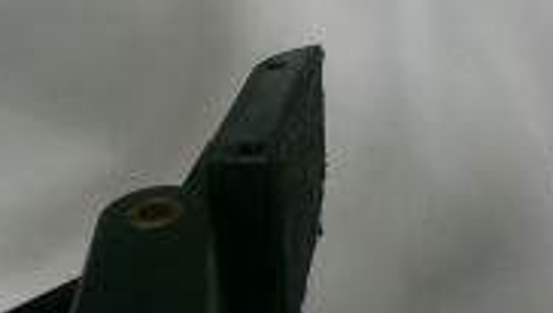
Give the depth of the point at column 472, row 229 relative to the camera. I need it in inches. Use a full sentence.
The distance between the lens and the point at column 472, row 229 is 7.2 inches.

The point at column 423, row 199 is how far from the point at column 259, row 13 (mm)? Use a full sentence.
As the crow flies, the point at column 259, row 13 to the point at column 423, row 199 is 81 millimeters.

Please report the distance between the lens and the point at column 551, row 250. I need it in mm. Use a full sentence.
The point at column 551, row 250 has a depth from the camera of 180 millimeters.

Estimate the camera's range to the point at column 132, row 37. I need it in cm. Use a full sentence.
The range from the camera to the point at column 132, row 37 is 21.5 centimeters.

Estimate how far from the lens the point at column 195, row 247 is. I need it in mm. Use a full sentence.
The point at column 195, row 247 is at a depth of 68 millimeters.

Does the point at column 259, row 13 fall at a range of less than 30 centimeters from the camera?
Yes

